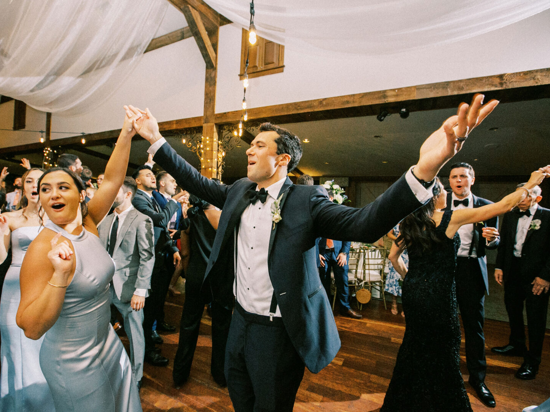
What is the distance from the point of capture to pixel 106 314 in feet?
4.23

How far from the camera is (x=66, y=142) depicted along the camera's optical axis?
742cm

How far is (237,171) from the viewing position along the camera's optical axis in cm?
1238

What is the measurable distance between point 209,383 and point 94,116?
23.3ft

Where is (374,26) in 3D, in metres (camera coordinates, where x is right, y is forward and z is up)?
(0.60, 1.71, 1.08)

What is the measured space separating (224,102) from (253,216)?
14.7 ft

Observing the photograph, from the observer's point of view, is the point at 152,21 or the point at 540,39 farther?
the point at 540,39

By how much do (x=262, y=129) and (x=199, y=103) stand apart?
4.68m

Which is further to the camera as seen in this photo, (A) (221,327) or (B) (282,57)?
(B) (282,57)

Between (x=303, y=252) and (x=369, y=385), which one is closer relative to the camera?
(x=303, y=252)

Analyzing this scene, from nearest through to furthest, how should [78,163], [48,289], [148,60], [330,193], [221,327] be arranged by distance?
1. [48,289]
2. [221,327]
3. [78,163]
4. [330,193]
5. [148,60]

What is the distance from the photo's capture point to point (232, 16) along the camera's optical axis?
85.7 inches

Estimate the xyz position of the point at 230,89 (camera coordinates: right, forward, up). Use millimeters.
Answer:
(-824, 5244, 2154)

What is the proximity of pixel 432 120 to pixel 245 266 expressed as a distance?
5059mm

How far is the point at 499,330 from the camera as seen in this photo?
3.84 meters

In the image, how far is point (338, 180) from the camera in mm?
11666

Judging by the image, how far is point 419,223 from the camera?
74.9 inches

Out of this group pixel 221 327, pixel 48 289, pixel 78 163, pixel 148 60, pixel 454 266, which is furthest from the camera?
pixel 148 60

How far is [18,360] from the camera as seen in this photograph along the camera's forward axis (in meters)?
1.59

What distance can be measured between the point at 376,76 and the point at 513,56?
5.08 ft

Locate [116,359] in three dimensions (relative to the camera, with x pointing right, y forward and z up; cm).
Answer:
(-72, 129, -70)

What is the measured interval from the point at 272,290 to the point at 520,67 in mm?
4114

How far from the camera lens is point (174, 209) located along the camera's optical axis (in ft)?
11.1
